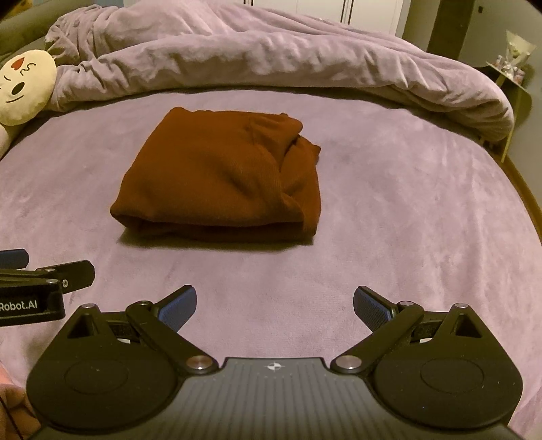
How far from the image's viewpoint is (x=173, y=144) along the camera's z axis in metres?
0.286

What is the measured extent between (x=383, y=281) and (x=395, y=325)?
0.194 meters

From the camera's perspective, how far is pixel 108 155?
377 mm

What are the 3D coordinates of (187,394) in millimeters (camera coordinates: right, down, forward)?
(-19, 36, 44)

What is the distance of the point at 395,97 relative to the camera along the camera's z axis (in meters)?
0.518

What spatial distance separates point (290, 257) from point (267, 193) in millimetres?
71

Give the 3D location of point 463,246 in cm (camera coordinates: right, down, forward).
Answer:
(26.3, 2.7, 28.0)

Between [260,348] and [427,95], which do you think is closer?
[260,348]

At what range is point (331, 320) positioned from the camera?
223mm

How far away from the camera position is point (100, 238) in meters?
0.268

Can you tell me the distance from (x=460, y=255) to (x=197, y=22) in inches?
38.99

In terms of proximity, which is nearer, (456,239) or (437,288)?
(437,288)

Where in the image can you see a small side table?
(513, 81)

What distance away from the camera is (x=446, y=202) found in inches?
13.09

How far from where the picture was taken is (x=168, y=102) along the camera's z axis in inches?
19.57

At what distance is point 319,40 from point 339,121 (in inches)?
9.63

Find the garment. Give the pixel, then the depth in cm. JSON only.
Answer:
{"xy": [220, 175], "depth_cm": 26.3}

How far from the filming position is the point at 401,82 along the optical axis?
0.470 m
